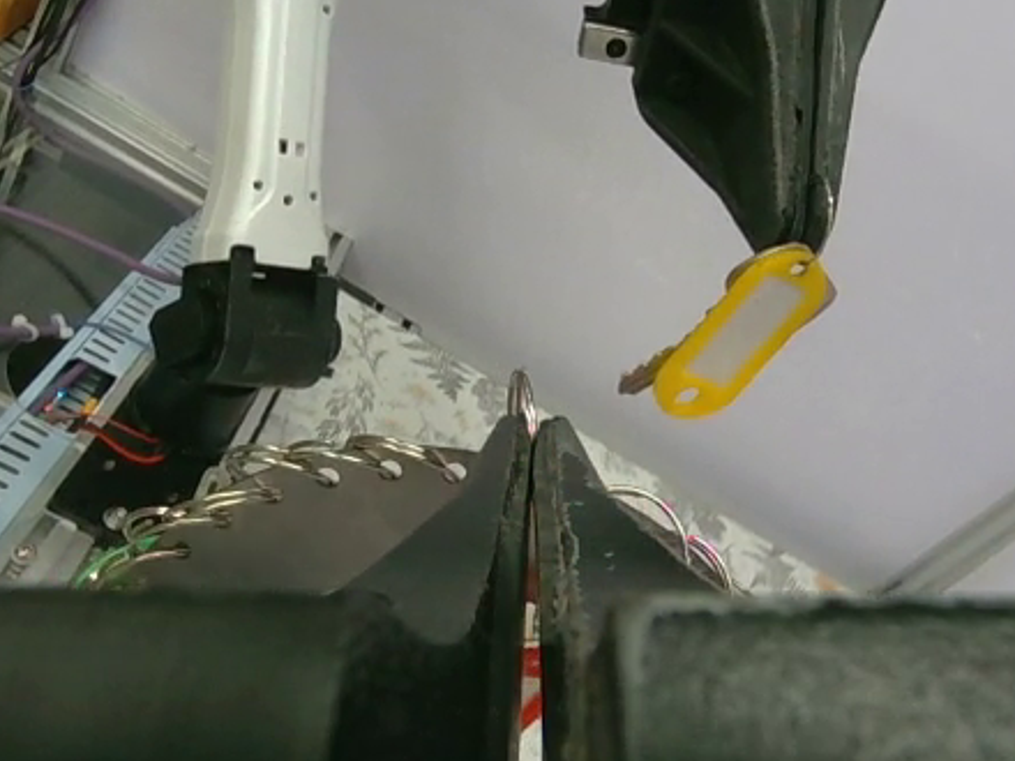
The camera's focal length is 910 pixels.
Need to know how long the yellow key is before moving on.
4.6 cm

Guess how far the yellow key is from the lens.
19.3 cm

